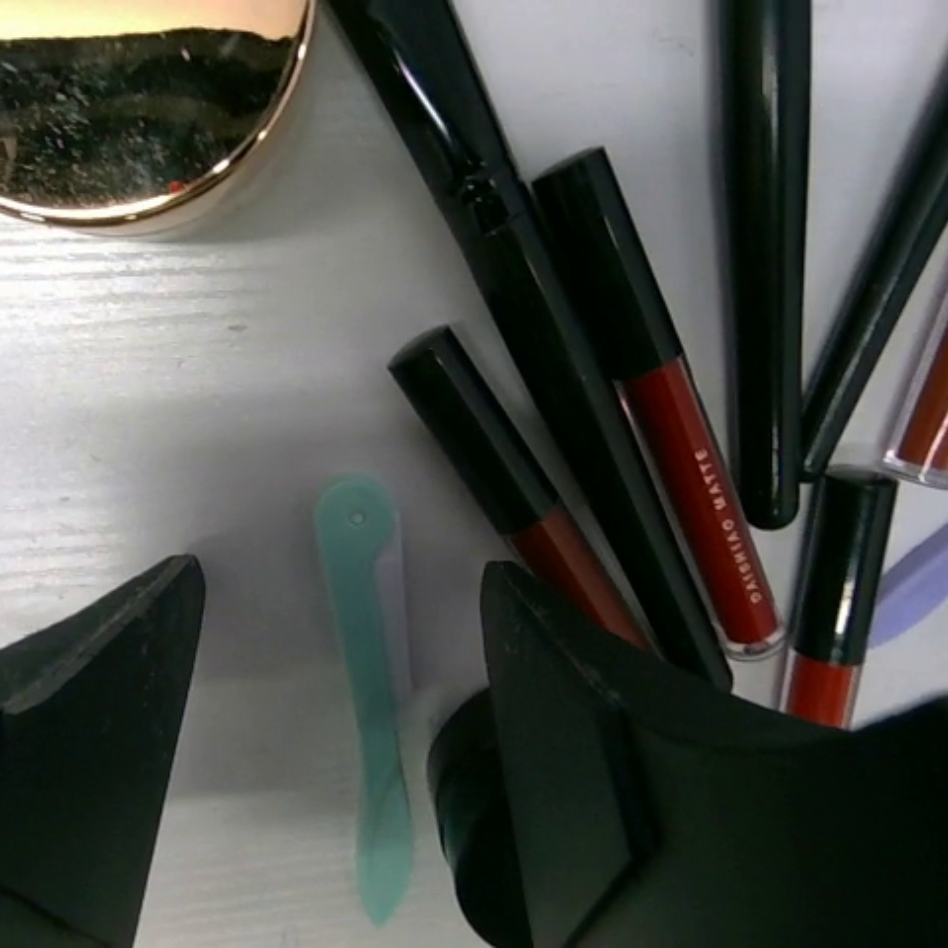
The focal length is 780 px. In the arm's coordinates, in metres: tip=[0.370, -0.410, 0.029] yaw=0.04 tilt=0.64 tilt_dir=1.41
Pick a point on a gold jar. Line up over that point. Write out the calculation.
Gold jar: pixel (62, 79)
Going straight down, the gripper lands at: (340, 573)
Error right in the image ≈ -0.035 m
Error up in the image ≈ 0.076 m
Image right, in the arm's axes = (cos(yaw), sin(yaw)) = (cos(0.04), sin(0.04)) = (0.999, 0.040)
Image up, in the arm's axes = (-sin(yaw), cos(yaw)) = (-0.040, 0.999)
Move = error right * image right + error up * image up = -0.035 * (0.999, 0.040) + 0.076 * (-0.040, 0.999) = (-0.038, 0.075) m
Goal = tip + move = (0.370, -0.410) + (-0.038, 0.075) = (0.332, -0.335) m
Distance to move = sqrt((-0.038)^2 + 0.075^2) = 0.084 m
Lined up to begin with (within 0.02 m)? 0.084 >= 0.02, so no
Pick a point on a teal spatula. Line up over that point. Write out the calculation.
Teal spatula: pixel (370, 731)
Going straight down, the gripper lands at: (340, 573)
Error right in the image ≈ 0.006 m
Error up in the image ≈ -0.035 m
Image right, in the arm's axes = (cos(yaw), sin(yaw)) = (cos(0.04), sin(0.04)) = (0.999, 0.040)
Image up, in the arm's axes = (-sin(yaw), cos(yaw)) = (-0.040, 0.999)
Move = error right * image right + error up * image up = 0.006 * (0.999, 0.040) + (-0.035) * (-0.040, 0.999) = (0.007, -0.035) m
Goal = tip + move = (0.370, -0.410) + (0.007, -0.035) = (0.377, -0.445) m
Distance to move = sqrt(0.007^2 + (-0.035)^2) = 0.036 m
Lined up to begin with (within 0.02 m)? 0.036 >= 0.02, so no
